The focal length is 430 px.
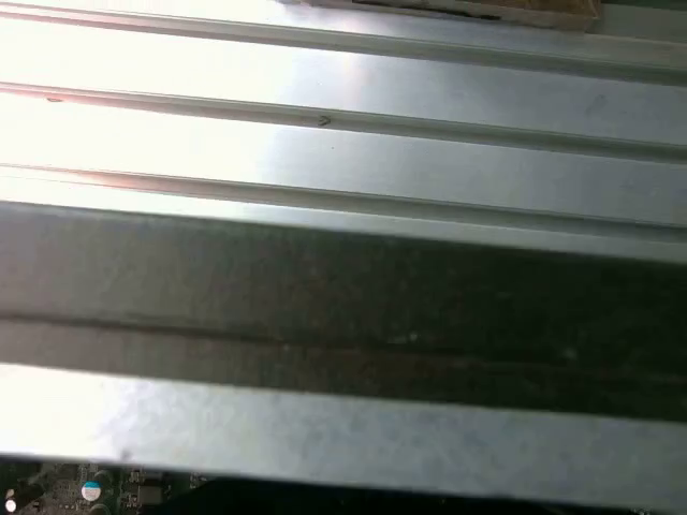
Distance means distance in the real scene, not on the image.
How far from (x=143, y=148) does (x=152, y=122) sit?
0.014 m

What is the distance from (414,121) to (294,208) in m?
0.073

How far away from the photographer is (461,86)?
8.24 inches

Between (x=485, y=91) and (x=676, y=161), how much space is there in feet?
0.331

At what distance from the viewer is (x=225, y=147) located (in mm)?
208

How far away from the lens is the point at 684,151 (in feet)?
0.686

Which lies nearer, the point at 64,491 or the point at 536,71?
the point at 64,491

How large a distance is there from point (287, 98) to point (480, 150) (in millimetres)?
98

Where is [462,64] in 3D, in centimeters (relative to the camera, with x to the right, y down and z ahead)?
(6.0, -9.8, 21.0)

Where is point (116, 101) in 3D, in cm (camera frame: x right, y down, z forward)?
(-11.1, -7.9, 20.8)

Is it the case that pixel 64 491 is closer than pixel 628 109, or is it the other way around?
pixel 64 491

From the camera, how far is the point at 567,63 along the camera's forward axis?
0.211m

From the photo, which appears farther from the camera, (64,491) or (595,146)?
(595,146)

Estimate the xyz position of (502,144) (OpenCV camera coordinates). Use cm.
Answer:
(8.0, -5.8, 20.9)

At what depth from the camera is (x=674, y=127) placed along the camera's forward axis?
0.208 m

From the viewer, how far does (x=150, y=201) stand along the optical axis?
0.206 m

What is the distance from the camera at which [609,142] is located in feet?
0.684

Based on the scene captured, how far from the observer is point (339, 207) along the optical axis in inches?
8.19

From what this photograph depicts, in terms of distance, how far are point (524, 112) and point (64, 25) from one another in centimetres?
23.1

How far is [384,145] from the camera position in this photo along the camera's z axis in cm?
20.9

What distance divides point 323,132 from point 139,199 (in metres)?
0.096
